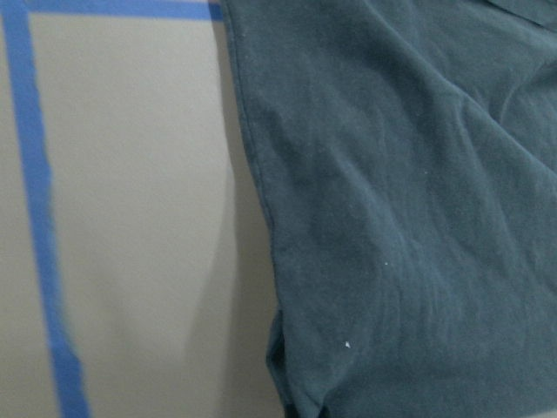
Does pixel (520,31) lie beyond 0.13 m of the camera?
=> Yes.
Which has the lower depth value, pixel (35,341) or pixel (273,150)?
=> Pixel (35,341).
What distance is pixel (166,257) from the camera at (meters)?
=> Approximately 0.168 m.
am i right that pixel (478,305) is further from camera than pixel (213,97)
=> Yes.
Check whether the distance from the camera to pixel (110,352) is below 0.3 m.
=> Yes.
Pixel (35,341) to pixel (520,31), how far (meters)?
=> Approximately 0.339 m.
